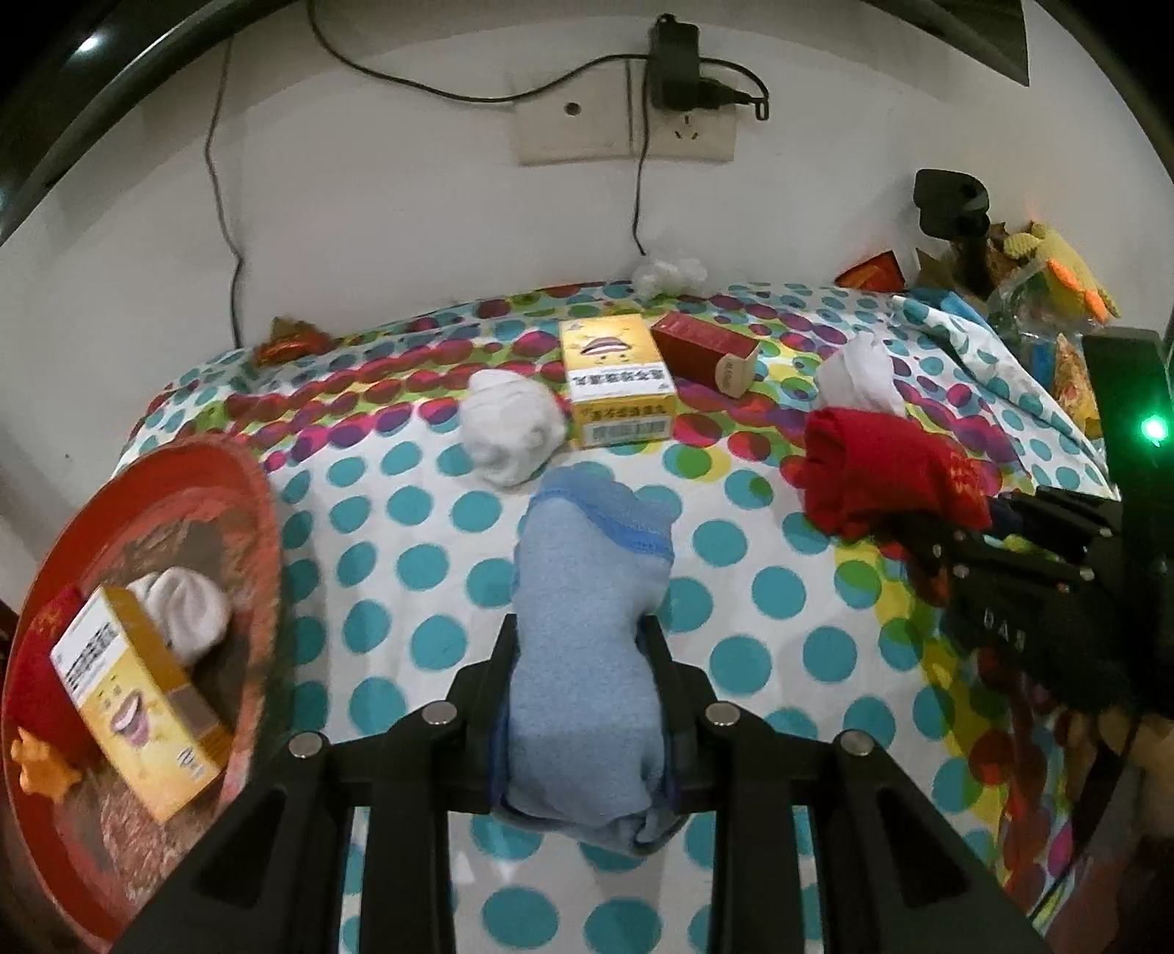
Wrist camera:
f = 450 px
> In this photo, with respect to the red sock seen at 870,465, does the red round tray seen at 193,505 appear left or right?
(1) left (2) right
(1)
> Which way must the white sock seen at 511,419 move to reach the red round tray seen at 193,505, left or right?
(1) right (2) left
(2)
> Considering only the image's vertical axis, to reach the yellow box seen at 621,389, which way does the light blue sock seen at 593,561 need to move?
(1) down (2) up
(2)
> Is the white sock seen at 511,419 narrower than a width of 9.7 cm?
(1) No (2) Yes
(2)
